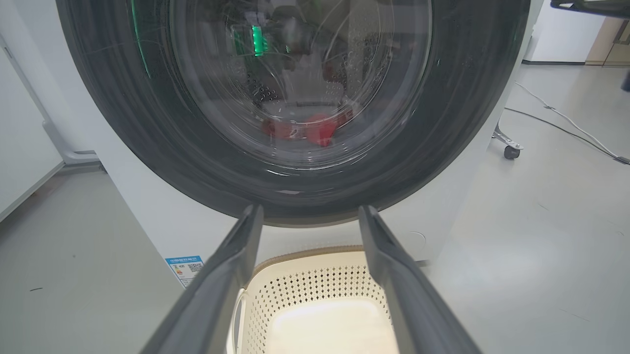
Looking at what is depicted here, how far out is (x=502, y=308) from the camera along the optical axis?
48.6cm

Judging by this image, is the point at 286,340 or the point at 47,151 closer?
the point at 286,340

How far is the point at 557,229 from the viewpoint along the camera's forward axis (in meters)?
0.655

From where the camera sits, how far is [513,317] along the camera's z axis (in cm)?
47.0

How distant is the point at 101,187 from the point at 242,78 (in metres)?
0.920

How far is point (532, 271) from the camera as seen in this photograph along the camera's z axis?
553 millimetres

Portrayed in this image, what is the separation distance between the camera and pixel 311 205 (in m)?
0.359

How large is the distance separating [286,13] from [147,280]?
24.80 inches

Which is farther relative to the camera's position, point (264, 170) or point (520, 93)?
point (520, 93)

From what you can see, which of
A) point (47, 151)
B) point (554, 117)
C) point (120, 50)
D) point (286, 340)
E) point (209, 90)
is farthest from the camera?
point (554, 117)

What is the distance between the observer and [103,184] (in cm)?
90.9

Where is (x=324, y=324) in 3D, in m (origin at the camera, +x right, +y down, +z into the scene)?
(0.021, 0.257, 0.471)

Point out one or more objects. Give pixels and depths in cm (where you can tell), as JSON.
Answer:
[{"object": "clothes", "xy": [318, 130], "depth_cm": 39.6}, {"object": "floor cable", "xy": [566, 118]}, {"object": "washing machine door", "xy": [122, 127], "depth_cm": 26.2}, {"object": "basket", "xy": [315, 287], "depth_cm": 48.3}, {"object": "caster", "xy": [509, 150], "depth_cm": 95.6}]

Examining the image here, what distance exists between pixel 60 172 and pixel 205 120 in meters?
1.127

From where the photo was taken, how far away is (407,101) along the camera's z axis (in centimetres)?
33.1

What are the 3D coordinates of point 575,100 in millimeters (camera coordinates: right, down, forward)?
(1790, -648, 1529)

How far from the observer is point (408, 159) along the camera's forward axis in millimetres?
332

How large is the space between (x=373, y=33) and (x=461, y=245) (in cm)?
56.6
